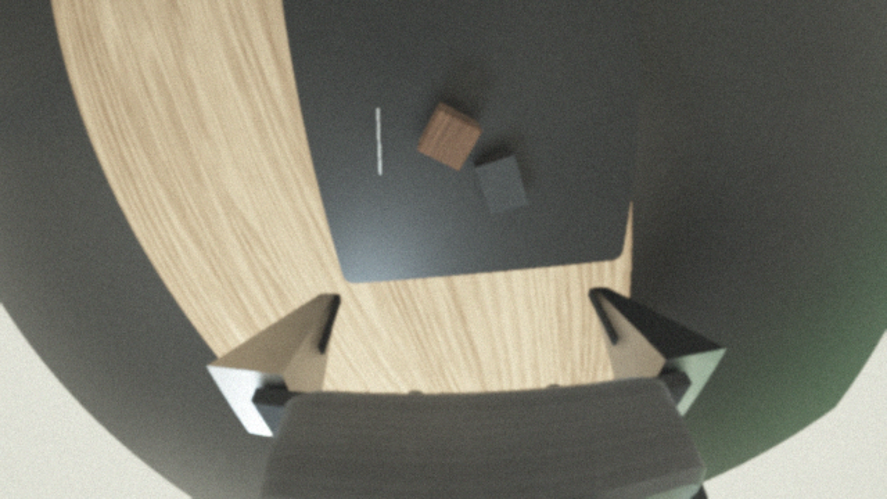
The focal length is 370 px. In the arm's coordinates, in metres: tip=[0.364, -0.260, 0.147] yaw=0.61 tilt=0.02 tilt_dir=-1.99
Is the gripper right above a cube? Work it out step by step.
Cube: at (449, 136)
Going straight down, the gripper lands at: (453, 146)
Gap right in the picture ≈ -0.003 m
Gap up in the picture ≈ 0.010 m
Picture right, in the arm's axes = (cos(yaw), sin(yaw)) = (cos(0.61), sin(0.61)) = (0.820, 0.573)
Picture up, in the arm's axes = (-sin(yaw), cos(yaw)) = (-0.573, 0.820)
Move = gap right × picture right + gap up × picture up = -0.003 × (0.820, 0.573) + 0.010 × (-0.573, 0.820) = (-0.008, 0.006) m
Target = tip + move = (0.364, -0.260) + (-0.008, 0.006) = (0.356, -0.254) m
Distance to move = √((-0.008)² + 0.006²) = 0.010 m
Lined up (within 0.02 m)? 0.010 < 0.02, so yes
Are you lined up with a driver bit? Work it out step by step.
Driver bit: at (379, 142)
Going straight down, the gripper lands at: (453, 146)
Gap right in the picture ≈ -0.080 m
Gap up in the picture ≈ -0.005 m
Picture right, in the arm's axes = (cos(yaw), sin(yaw)) = (cos(0.61), sin(0.61)) = (0.820, 0.573)
Picture up, in the arm's axes = (-sin(yaw), cos(yaw)) = (-0.573, 0.820)
Move = gap right × picture right + gap up × picture up = -0.080 × (0.820, 0.573) + (-0.005) × (-0.573, 0.820) = (-0.063, -0.050) m
Target = tip + move = (0.364, -0.260) + (-0.063, -0.050) = (0.301, -0.310) m
Distance to move = √((-0.063)² + (-0.050)²) = 0.080 m
Lined up (within 0.02 m)? 0.080 ≥ 0.02, so no
